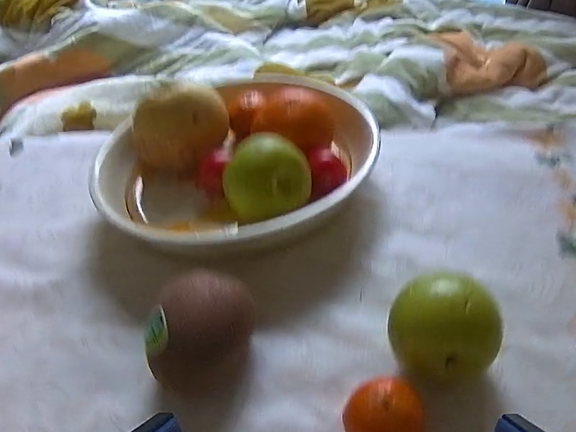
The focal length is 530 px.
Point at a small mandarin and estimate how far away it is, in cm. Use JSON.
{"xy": [383, 418], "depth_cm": 21.0}
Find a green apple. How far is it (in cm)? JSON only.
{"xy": [445, 326], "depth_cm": 22.1}
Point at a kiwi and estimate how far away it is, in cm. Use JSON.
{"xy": [202, 326], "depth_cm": 23.0}
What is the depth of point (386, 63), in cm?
75.8
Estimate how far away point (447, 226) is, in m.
0.322
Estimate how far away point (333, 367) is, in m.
0.257
